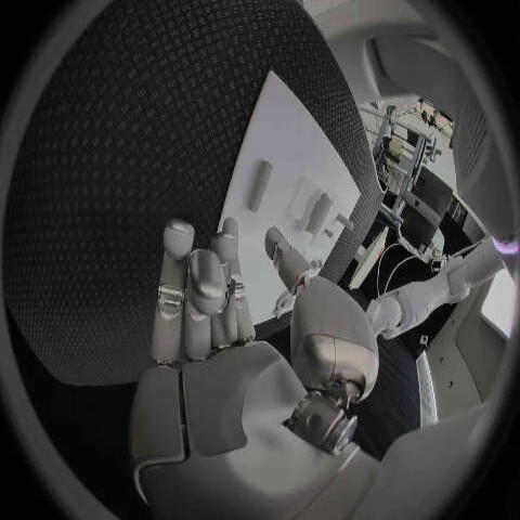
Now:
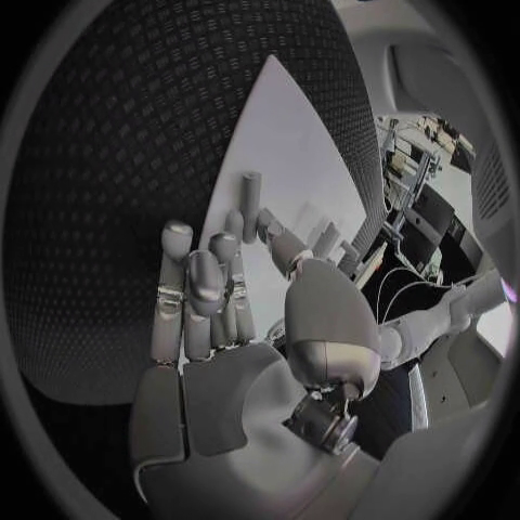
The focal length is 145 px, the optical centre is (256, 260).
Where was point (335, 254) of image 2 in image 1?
[332, 225]
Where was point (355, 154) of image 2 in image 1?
[344, 140]
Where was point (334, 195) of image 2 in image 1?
[327, 174]
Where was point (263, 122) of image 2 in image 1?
[273, 122]
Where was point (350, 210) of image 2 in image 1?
[343, 188]
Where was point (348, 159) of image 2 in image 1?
[337, 145]
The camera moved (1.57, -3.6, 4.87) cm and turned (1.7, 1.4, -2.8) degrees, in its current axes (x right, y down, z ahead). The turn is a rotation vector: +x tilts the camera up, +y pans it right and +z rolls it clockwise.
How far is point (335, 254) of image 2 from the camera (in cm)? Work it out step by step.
Match in image 1: (332, 225)
Lens distortion: too large to triangulate
Estimated depth ≈ 30.7 cm
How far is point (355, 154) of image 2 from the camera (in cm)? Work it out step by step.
Match in image 1: (344, 140)
Lens distortion: too large to triangulate
Estimated depth ≈ 16.8 cm
